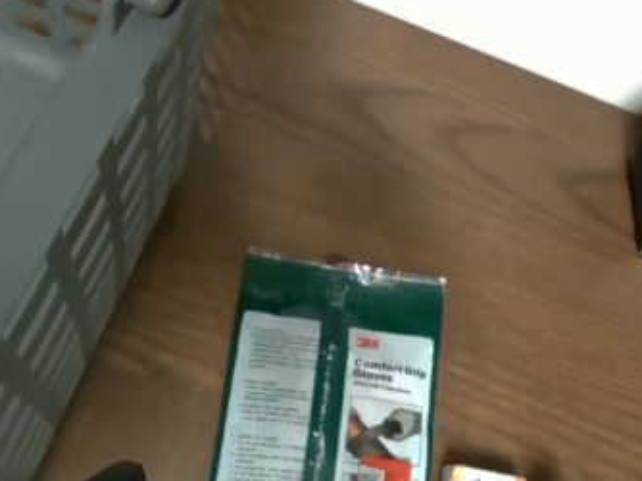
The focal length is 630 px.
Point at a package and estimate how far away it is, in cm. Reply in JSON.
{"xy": [337, 329], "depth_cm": 42.2}
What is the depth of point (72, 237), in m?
0.205
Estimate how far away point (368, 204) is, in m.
0.472
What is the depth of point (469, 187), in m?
0.506
